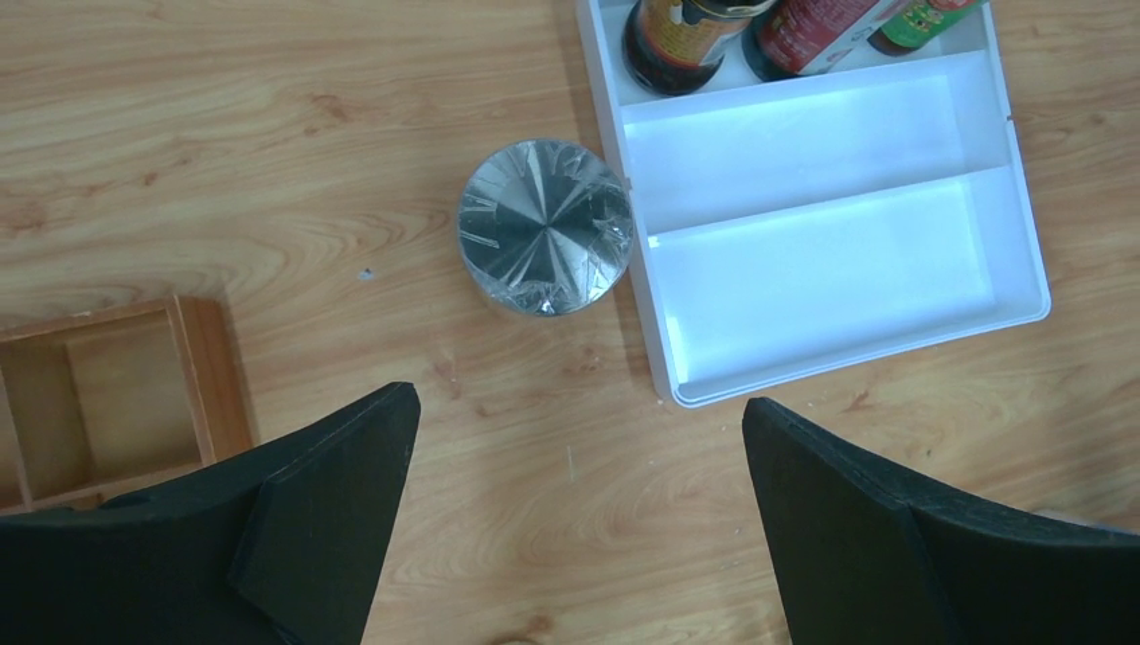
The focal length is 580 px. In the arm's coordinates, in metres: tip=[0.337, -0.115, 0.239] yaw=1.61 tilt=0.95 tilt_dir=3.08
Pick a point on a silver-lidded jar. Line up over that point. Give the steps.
Silver-lidded jar: pixel (543, 207)
Spot straight below the gripper: (532, 382)
Gap right in the picture ≈ -0.005 m
Gap up in the picture ≈ 0.070 m
Picture right, in the arm's axes = (cos(yaw), sin(yaw)) = (cos(1.61), sin(1.61)) = (-0.039, 0.999)
Picture up, in the arm's axes = (-sin(yaw), cos(yaw)) = (-0.999, -0.039)
Move = gap right * picture right + gap up * picture up = -0.005 * (-0.039, 0.999) + 0.070 * (-0.999, -0.039) = (-0.070, -0.008) m
New position = tip + move = (0.337, -0.115) + (-0.070, -0.008) = (0.267, -0.123) m
Distance to move = sqrt((-0.070)^2 + (-0.008)^2) = 0.070 m
Lined up before the move (within 0.02 m)? 0.070 >= 0.02, so no
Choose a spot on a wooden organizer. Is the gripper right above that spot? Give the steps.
Wooden organizer: pixel (120, 393)
Spot straight below the gripper: (532, 382)
Gap right in the picture ≈ -0.241 m
Gap up in the picture ≈ -0.010 m
Picture right, in the arm's axes = (cos(yaw), sin(yaw)) = (cos(1.61), sin(1.61)) = (-0.039, 0.999)
Picture up, in the arm's axes = (-sin(yaw), cos(yaw)) = (-0.999, -0.039)
Move = gap right * picture right + gap up * picture up = -0.241 * (-0.039, 0.999) + (-0.010) * (-0.999, -0.039) = (0.019, -0.240) m
New position = tip + move = (0.337, -0.115) + (0.019, -0.240) = (0.356, -0.355) m
Distance to move = sqrt(0.019^2 + (-0.240)^2) = 0.241 m
Lined up (within 0.02 m)? 0.241 >= 0.02, so no
